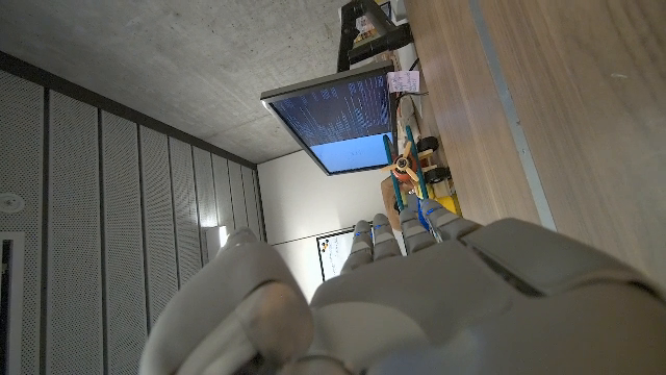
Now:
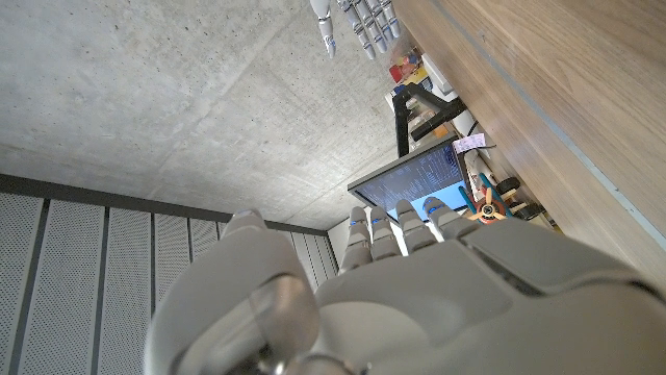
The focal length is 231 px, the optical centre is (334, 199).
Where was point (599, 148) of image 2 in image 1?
[521, 56]
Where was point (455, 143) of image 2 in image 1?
[389, 75]
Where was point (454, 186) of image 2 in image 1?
[380, 135]
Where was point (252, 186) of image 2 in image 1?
[157, 76]
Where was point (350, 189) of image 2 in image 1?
[264, 99]
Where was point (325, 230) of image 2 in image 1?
[254, 163]
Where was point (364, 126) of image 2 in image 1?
[313, 48]
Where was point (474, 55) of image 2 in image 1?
out of view
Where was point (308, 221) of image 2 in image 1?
[234, 146]
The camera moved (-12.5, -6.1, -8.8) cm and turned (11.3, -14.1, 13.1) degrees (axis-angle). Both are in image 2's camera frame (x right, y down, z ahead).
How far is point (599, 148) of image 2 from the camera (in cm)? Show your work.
Match in image 1: (521, 56)
Lens distortion: small, but non-square pixels can throw off triangulation
Depth by eye ≈ 26.6 cm
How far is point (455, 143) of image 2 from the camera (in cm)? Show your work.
Match in image 1: (389, 75)
Lens distortion: small, but non-square pixels can throw off triangulation
Depth by eye ≈ 67.5 cm
